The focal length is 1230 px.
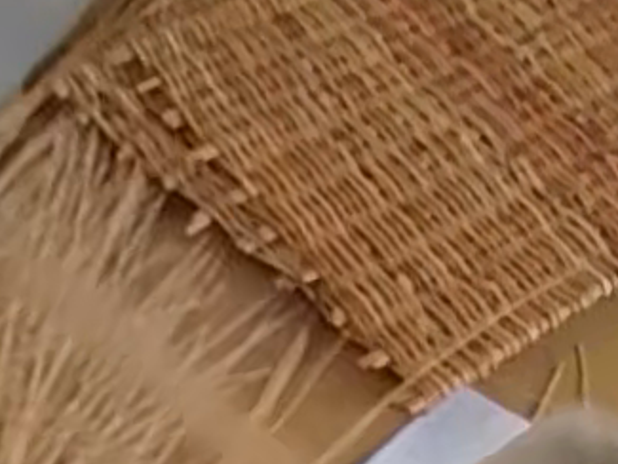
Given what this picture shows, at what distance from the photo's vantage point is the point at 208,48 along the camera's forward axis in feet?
4.528

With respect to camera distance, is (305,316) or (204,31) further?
(204,31)

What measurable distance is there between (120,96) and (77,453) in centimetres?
39.7

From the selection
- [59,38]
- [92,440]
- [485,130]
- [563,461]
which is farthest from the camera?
[59,38]

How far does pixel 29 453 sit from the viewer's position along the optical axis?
3.576ft

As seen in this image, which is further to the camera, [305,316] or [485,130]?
[485,130]

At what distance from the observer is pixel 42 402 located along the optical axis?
110.9 cm

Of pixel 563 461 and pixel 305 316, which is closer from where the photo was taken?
pixel 563 461

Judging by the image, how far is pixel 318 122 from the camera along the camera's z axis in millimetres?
1322

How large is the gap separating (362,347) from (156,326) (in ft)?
0.733

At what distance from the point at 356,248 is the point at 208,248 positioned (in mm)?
149

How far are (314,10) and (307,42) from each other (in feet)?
0.184

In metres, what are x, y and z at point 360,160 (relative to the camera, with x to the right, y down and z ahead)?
(0.054, -0.074, 1.290)

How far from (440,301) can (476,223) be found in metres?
0.101

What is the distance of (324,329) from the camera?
1.165 metres

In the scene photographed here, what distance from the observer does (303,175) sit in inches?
50.37

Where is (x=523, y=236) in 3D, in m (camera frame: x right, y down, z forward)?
(0.213, 0.005, 1.214)

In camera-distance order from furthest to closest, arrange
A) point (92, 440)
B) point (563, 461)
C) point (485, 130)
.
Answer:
1. point (485, 130)
2. point (92, 440)
3. point (563, 461)

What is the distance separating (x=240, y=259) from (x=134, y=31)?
1.059ft

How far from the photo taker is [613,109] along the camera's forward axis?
1.297 m

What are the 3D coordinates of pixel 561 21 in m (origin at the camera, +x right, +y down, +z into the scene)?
(0.292, -0.244, 1.397)

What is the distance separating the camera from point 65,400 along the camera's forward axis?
3.650 feet

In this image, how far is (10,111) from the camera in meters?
1.330
